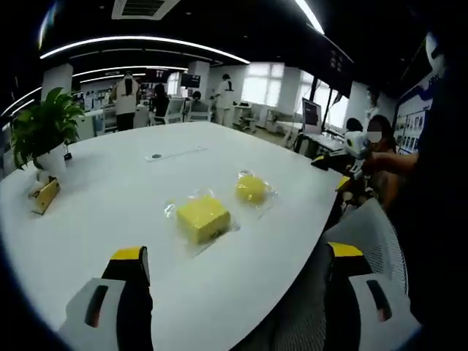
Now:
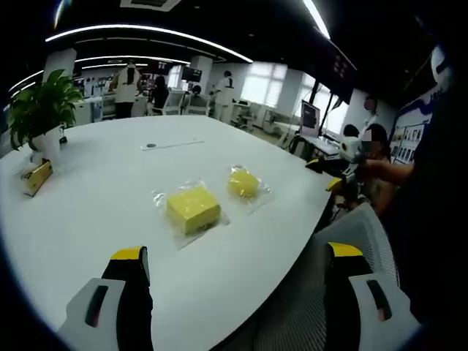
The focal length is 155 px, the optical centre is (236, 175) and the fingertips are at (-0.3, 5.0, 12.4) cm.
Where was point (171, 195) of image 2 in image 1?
[181, 206]
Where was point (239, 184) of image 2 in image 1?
[247, 189]
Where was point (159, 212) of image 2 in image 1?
[169, 223]
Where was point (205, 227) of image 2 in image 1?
[216, 234]
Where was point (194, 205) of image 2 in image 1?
[204, 213]
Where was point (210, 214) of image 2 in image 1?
[220, 221]
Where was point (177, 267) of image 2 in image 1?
[190, 275]
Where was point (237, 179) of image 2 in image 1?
[244, 184]
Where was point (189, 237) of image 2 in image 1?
[200, 245]
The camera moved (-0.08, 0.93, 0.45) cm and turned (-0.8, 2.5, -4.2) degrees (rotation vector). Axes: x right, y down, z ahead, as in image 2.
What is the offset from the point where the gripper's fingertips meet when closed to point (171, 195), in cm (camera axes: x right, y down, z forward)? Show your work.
Same point in image 1: (181, 206)
Lens distortion: small
With the camera's turn undone = (181, 206) rotated by (0.8, -2.5, 4.2) degrees = (171, 200)
Disparity in y = 200 - 195 = 5 px, too small to triangulate
Depth by eye ≈ 27.7 cm
Right of the camera ≈ -12.4 cm
Down from the camera ≈ 3.8 cm
Offset = (right, down, depth) - fingertips = (-12.4, 3.8, 27.7) - (-0.3, 5.0, 12.4) = (-12.1, -1.2, 15.3) cm
Between the fingers? no
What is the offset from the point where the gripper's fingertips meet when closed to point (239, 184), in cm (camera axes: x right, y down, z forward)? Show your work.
Same point in image 1: (247, 189)
Lens distortion: small
With the camera's turn undone = (247, 189) rotated by (0.8, -2.5, 4.2) degrees = (239, 187)
Disparity in y = 187 - 184 = 3 px, too small to triangulate
Depth by eye ≈ 38.0 cm
Right of the camera ≈ 0.6 cm
Down from the camera ≈ 2.1 cm
Offset = (right, down, depth) - fingertips = (0.6, 2.1, 38.0) - (-0.3, 5.0, 12.4) = (0.9, -2.9, 25.6) cm
Between the fingers? no
